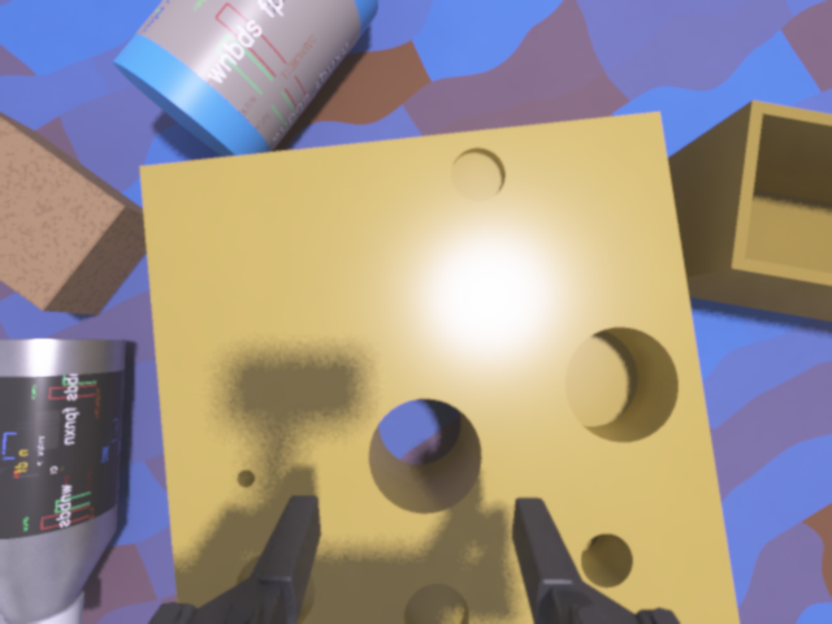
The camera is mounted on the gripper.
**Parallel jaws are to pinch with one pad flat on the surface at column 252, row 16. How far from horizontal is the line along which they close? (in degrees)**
65°

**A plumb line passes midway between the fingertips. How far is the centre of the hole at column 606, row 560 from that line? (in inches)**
3.3 inches

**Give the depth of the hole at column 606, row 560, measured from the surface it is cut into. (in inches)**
1.1 inches

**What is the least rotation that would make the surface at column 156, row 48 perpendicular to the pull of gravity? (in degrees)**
8°

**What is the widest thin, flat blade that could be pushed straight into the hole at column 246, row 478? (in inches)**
0.3 inches

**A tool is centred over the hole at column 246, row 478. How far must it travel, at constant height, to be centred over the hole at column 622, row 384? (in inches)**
6.0 inches

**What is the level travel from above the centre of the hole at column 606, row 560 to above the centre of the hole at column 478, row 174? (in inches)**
6.4 inches

